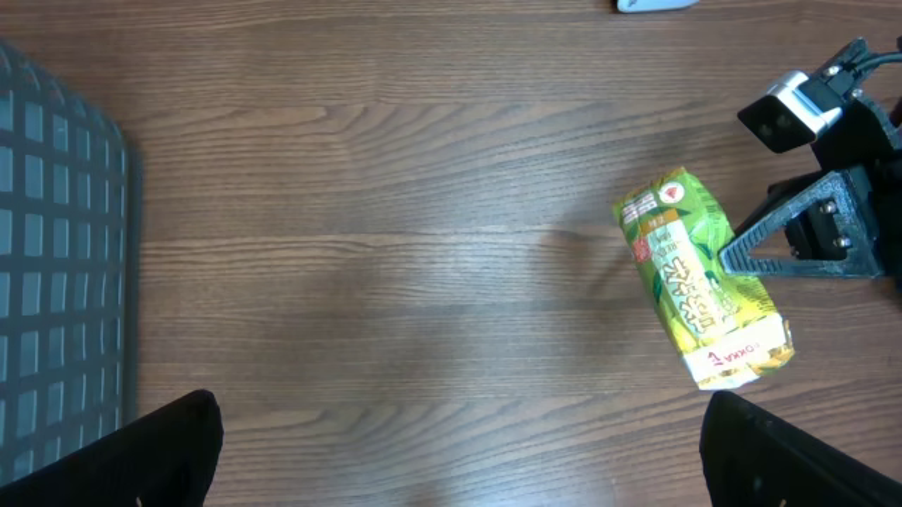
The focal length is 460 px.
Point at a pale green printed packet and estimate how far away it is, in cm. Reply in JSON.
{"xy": [725, 324], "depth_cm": 26.1}
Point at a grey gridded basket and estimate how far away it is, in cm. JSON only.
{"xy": [71, 171], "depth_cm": 32.8}
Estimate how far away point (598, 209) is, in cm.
44.3
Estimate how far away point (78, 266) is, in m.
0.337
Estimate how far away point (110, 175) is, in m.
0.376
